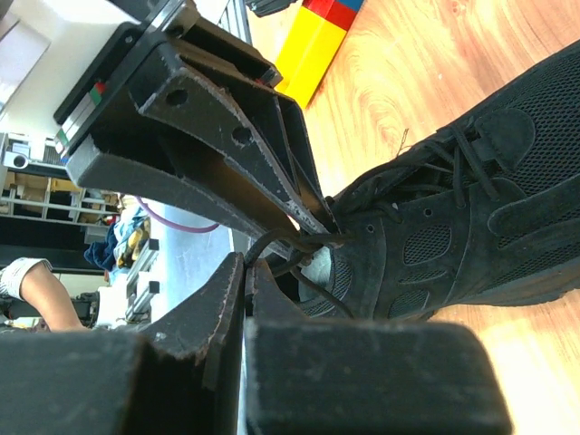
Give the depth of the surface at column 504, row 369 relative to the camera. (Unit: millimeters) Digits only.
244

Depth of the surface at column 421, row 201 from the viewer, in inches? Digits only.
8

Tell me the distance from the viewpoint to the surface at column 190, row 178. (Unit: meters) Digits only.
0.16

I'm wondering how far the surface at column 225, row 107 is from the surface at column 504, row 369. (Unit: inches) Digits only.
9

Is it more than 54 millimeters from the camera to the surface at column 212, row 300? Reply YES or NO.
YES

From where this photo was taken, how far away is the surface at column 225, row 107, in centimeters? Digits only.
14

